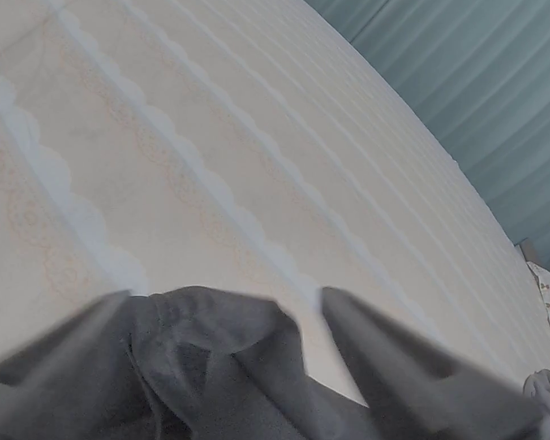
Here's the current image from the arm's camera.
> In this picture, how far from the camera is the spot at 158,29? (in centimeters) A rough figure will do. Number only.
21
> Find the depth of the spot at 312,145. (in centimeters) A rough figure will do. Number only.
28
> Which one's nearer, the spot at 445,134 or the spot at 397,1?
spot at 397,1
> The spot at 312,145 from the spot at 319,259, distance? (in centimeters) A rough figure will do. Number only.
12
> Given 44 cm, is the spot at 412,244 nearer the camera than that?
yes
